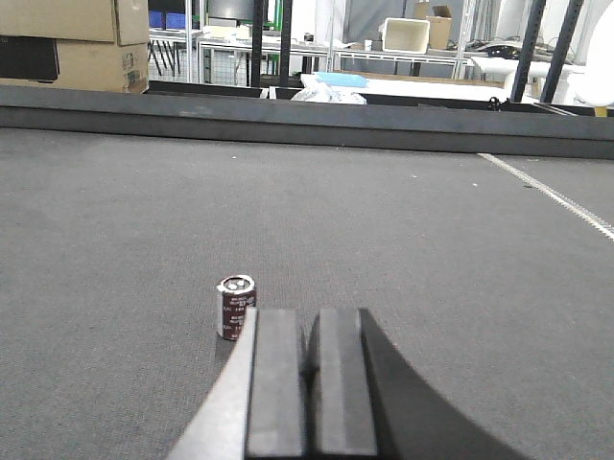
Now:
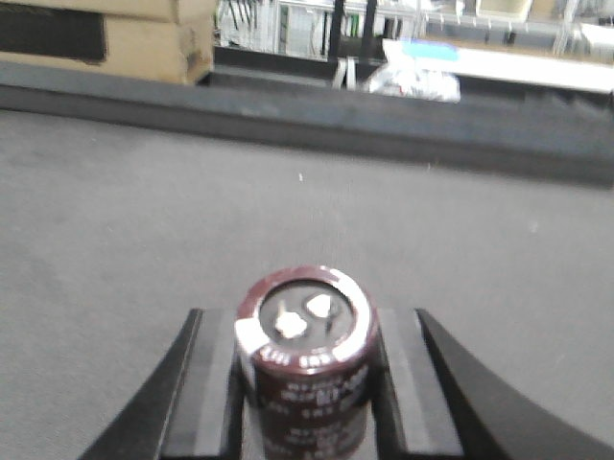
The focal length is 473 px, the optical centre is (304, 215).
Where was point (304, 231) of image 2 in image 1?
[240, 186]
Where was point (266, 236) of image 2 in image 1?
[210, 190]
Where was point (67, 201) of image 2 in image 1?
[42, 177]
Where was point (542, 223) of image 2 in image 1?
[421, 175]
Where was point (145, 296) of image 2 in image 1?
[121, 222]
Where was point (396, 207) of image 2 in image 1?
[311, 171]
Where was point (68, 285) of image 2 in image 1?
[59, 219]
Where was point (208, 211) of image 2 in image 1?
[161, 179]
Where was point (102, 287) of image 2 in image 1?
[86, 219]
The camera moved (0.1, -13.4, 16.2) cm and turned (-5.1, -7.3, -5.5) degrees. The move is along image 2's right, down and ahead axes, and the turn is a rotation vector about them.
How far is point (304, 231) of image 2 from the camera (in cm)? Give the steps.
Match in image 1: (240, 186)
Lens distortion: small
Corrected for the turn = (240, 186) rotated by (5.1, 7.3, 5.5) degrees = (305, 141)
Parallax in y = 141 − 231 = -90 px
Pixels from centre = 141 − 215 = -74 px
Depth = (focal length × move down − pixels from centre × move ahead) ÷ parallax = (473 × (-13.4) − (-74) × 16.2) ÷ (-90) = (-6338.2 − (-1198.8)) ÷ (-90) = -5139.4 ÷ (-90) = 57.1 cm
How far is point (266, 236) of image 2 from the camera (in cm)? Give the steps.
Match in image 1: (210, 190)
Lens distortion: small
Corrected for the turn = (210, 190) rotated by (5.1, 7.3, 5.5) degrees = (276, 142)
Parallax in y = 142 − 236 = -94 px
Pixels from centre = 142 − 215 = -73 px
Depth = (focal length × move down − pixels from centre × move ahead) ÷ parallax = (473 × (-13.4) − (-73) × 16.2) ÷ (-94) = (-6338.2 − (-1182.6)) ÷ (-94) = -5155.6 ÷ (-94) = 54.8 cm
